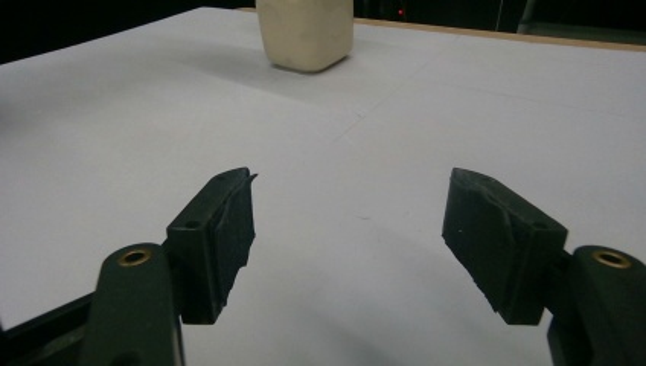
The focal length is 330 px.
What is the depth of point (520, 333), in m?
0.129
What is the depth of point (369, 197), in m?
0.194
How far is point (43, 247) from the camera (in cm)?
18.3
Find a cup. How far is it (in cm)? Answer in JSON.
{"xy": [305, 31], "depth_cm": 31.1}
